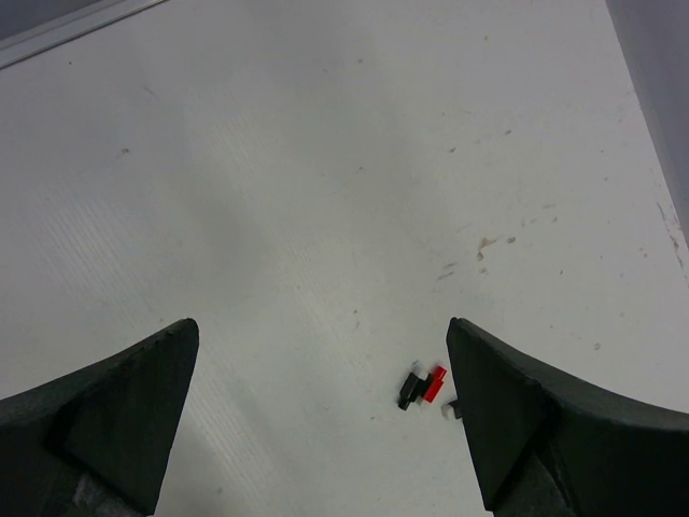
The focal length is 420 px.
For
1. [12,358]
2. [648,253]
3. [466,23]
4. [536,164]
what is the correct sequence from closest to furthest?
[12,358] < [466,23] < [536,164] < [648,253]

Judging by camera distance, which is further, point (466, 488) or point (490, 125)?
point (466, 488)

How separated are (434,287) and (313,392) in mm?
145

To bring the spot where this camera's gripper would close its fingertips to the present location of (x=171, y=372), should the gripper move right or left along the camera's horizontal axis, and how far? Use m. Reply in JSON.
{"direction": "left", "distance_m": 0.047}

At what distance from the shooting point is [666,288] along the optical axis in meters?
0.471

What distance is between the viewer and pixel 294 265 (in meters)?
0.353

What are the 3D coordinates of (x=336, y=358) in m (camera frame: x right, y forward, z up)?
(-0.013, 0.370, -0.085)

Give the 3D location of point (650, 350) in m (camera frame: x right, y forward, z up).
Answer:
(0.341, 0.472, -0.101)

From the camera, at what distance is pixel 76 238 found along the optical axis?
0.306 meters

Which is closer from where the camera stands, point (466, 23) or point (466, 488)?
point (466, 23)

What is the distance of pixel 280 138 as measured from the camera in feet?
1.119

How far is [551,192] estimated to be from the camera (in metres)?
0.418

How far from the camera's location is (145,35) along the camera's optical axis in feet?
1.011

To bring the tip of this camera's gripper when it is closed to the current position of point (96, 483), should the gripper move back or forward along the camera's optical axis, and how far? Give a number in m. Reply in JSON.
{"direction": "back", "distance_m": 0.060}

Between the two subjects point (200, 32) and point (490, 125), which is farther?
point (490, 125)

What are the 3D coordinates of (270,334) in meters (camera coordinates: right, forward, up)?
(-0.067, 0.352, -0.061)

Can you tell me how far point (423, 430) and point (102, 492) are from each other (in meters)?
0.351

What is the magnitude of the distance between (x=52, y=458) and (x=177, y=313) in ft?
0.880

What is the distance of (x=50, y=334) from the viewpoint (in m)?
0.307

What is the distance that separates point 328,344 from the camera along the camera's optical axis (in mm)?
367

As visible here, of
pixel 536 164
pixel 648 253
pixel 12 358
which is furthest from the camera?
pixel 648 253

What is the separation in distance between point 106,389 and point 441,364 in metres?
0.345

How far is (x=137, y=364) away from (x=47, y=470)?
0.112 feet

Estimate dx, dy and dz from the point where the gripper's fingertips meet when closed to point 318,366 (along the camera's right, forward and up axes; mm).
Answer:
(-21, 217, -67)

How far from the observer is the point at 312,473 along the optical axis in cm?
37.3

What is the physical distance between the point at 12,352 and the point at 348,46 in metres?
0.350

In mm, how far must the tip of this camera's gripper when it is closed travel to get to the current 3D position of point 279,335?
216
